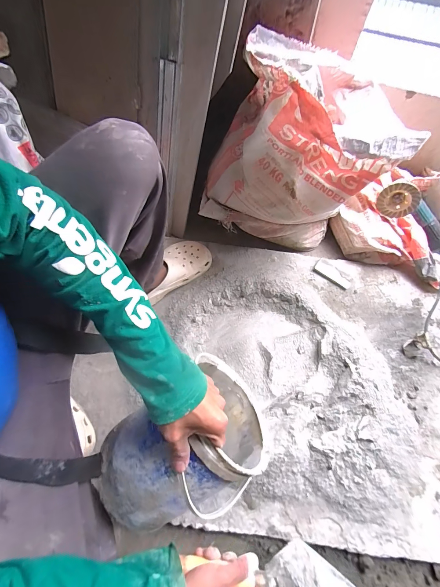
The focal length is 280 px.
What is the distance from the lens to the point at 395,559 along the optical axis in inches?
22.76

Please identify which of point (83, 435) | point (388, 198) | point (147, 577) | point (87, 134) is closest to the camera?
point (87, 134)

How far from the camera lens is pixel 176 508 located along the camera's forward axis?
388mm

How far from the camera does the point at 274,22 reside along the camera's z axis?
0.536 metres

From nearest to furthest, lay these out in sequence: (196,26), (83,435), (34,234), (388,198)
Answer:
(34,234)
(196,26)
(83,435)
(388,198)

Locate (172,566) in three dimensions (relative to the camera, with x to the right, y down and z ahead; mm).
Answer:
(-61, 356, 386)

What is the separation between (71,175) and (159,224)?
0.158m

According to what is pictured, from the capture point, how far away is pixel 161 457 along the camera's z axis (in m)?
0.369

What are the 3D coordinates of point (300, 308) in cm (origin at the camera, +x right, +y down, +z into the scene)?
(20.4, 3.7, 70.4)

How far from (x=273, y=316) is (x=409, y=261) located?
0.421 m

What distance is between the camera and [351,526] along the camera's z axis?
1.906 feet

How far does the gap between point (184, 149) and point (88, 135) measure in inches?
16.10

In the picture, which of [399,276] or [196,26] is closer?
[196,26]

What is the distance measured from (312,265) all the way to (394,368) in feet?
1.058

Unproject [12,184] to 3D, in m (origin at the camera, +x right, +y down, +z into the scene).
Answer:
(-0.179, -0.095, 0.246)

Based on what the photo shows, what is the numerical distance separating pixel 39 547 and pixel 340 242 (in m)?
0.838

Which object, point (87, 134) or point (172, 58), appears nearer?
point (87, 134)

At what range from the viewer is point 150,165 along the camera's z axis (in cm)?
33.1

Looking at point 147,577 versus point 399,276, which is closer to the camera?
point 147,577

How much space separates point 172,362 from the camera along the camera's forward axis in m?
0.322

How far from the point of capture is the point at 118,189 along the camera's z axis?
12.72 inches

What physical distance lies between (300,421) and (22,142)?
77.4 centimetres

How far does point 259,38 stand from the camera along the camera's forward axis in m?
0.499
